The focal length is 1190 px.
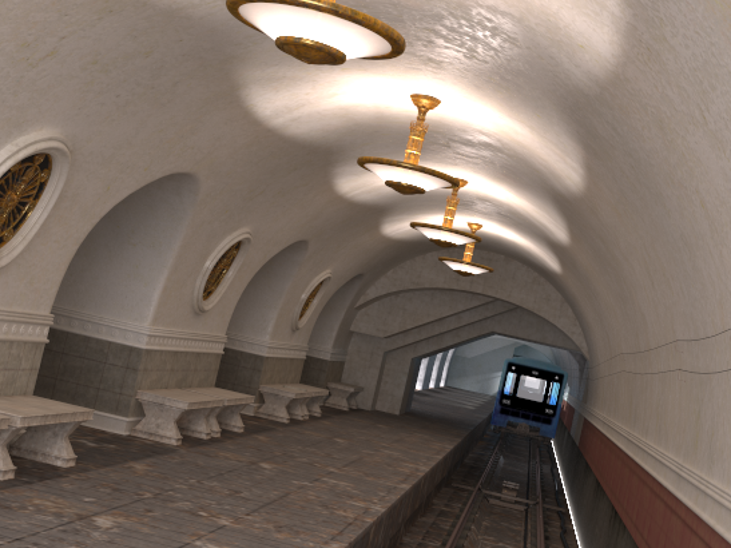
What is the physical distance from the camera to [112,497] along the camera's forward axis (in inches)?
371

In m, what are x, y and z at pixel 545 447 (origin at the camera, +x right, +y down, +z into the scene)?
(6.97, 6.69, 45.39)

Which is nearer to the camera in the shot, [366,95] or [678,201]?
[678,201]

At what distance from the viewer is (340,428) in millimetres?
20574

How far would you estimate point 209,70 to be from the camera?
9.85 m

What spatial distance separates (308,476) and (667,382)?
444 centimetres

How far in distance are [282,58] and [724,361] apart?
4663 millimetres

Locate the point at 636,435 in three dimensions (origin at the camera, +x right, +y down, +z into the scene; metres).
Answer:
(3.05, 1.81, 13.12)

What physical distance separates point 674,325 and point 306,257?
983cm

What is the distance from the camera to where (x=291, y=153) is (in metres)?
13.4

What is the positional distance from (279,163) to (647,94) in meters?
7.39

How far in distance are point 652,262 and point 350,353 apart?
17846 mm

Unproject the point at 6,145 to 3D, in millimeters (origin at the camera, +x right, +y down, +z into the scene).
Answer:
(-2554, -921, 8712)

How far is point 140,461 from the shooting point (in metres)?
11.6

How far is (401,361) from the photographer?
92.2 ft

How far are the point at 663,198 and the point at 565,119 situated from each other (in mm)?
1531

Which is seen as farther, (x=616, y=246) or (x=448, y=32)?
(x=616, y=246)

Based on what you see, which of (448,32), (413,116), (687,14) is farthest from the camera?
(413,116)

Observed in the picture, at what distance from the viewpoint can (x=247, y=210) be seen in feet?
47.6

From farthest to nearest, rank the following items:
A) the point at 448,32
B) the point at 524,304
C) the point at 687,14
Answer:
the point at 524,304 → the point at 448,32 → the point at 687,14

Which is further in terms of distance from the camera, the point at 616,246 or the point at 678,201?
the point at 616,246

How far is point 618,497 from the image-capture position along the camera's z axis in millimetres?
13909

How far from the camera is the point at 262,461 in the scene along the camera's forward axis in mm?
13660
